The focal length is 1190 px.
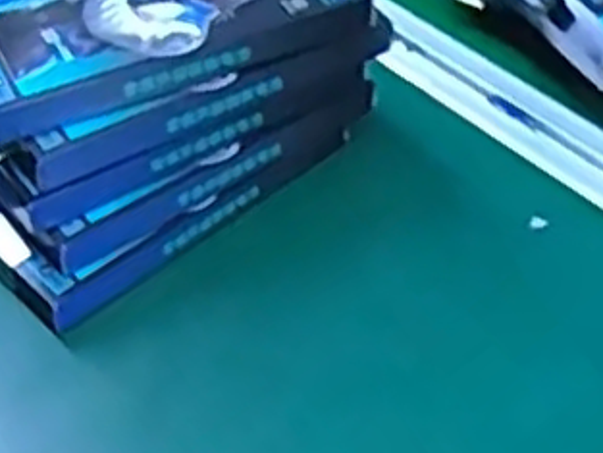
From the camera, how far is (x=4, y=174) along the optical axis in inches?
18.11

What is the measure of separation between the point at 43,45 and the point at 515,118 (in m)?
0.232

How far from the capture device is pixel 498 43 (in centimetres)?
60.4

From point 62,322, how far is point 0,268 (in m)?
0.037

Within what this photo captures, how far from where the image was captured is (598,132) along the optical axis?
56.9 cm

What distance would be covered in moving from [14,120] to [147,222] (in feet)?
0.233

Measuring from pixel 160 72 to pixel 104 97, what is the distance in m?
0.024

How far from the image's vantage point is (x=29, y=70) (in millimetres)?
446

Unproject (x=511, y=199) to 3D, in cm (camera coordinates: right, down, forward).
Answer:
(8.8, -1.2, 51.9)

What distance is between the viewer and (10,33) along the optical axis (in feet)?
1.528

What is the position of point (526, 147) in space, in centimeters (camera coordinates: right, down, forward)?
(9.9, -3.6, 54.5)

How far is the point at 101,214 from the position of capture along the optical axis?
464 millimetres

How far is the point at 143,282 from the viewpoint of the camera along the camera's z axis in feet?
1.591

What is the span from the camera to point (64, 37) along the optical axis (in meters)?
0.454

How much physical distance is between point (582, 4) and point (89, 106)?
0.237 metres

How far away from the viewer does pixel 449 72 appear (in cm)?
59.6

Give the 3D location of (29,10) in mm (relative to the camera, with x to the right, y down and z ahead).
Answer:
(-111, -88, 473)

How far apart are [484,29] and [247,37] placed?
17.8 cm
